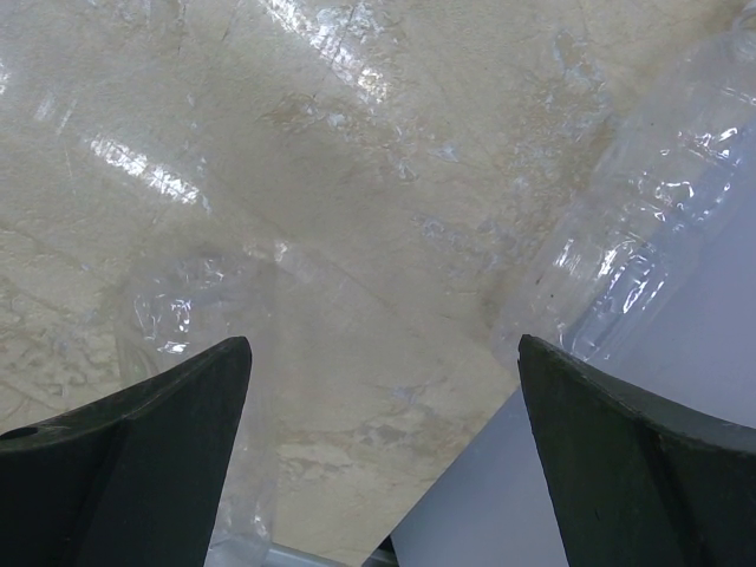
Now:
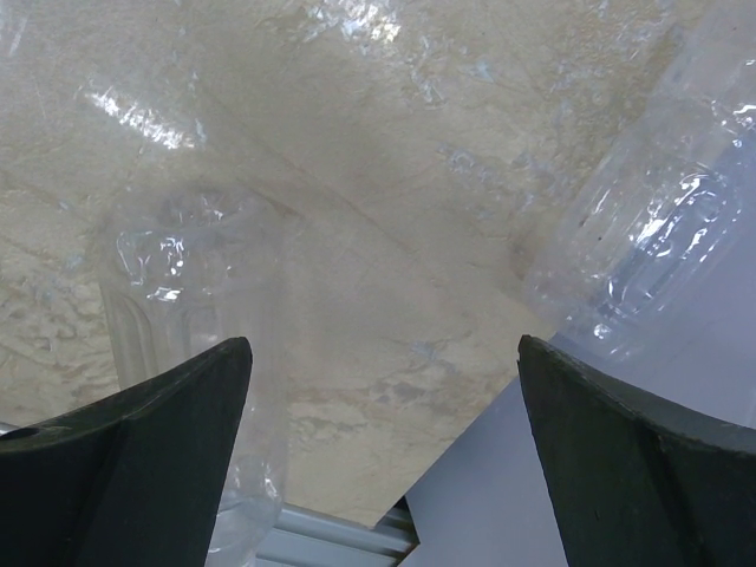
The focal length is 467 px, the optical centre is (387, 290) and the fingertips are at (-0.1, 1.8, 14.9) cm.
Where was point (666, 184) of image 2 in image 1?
[614, 245]
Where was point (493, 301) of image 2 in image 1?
[465, 349]
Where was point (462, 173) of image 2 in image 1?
[434, 237]
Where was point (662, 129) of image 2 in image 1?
[607, 199]
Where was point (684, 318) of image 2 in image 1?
[631, 366]
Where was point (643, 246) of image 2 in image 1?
[590, 301]
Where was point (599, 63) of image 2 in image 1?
[549, 145]
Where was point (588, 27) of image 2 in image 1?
[538, 117]
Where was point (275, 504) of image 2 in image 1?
[264, 543]
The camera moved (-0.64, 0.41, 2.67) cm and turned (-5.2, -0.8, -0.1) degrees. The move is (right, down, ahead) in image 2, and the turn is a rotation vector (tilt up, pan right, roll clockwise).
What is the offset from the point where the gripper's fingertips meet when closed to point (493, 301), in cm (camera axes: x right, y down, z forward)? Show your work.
In image 1: (465, 349)
Lens distortion: small
Corrected for the turn = (465, 349) rotated by (5.2, 0.8, 0.1) degrees = (471, 307)
Disparity in x = 471 − 493 = -22 px
Pixels from centre = 471 − 387 = 84 px
Depth = (focal length × move right − pixels from centre × move ahead) ÷ disparity = (467 × (-0.64) − 84 × 2.67) ÷ (-22) = (-298.88 − 224.28) ÷ (-22) = -523.16 ÷ (-22) = 23.8 cm
Right of the camera = (x − centre x) × depth ÷ focal length = (493 − 387) × 23.8 ÷ 467 = 5.4 cm
Down from the camera = (y − centre y) × depth ÷ focal length = (301 − 290) × 23.8 ÷ 467 = 0.6 cm
Offset = (right, down, depth) − fingertips = (5.4, 0.6, 23.8) − (-0.1, 1.8, 14.9) = (5.5, -1.2, 8.9) cm
Between the fingers? no
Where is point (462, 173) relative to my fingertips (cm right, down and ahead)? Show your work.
In image 1: (434, 237)
Lens distortion: small
Corrected for the turn = (434, 237) rotated by (5.2, 0.8, 0.1) degrees = (441, 193)
Disparity in x = 441 − 462 = -21 px
Pixels from centre = 441 − 387 = 54 px
Depth = (focal length × move right − pixels from centre × move ahead) ÷ disparity = (467 × (-0.64) − 54 × 2.67) ÷ (-21) = (-298.88 − 144.18) ÷ (-21) = -443.06 ÷ (-21) = 21.1 cm
Right of the camera = (x − centre x) × depth ÷ focal length = (462 − 387) × 21.1 ÷ 467 = 3.4 cm
Down from the camera = (y − centre y) × depth ÷ focal length = (173 − 290) × 21.1 ÷ 467 = -5.3 cm
Offset = (right, down, depth) − fingertips = (3.4, -5.3, 21.1) − (-0.1, 1.8, 14.9) = (3.5, -7.1, 6.2) cm
Between the fingers? no
